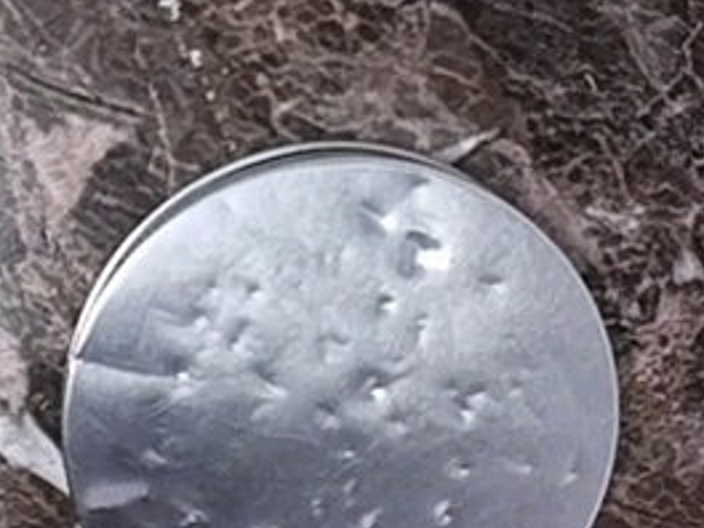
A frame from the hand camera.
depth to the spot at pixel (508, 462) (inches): 5
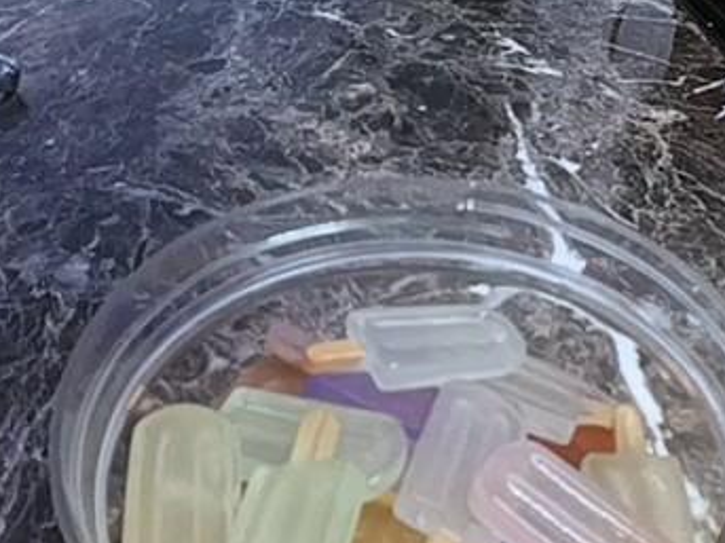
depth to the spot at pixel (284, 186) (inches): 9
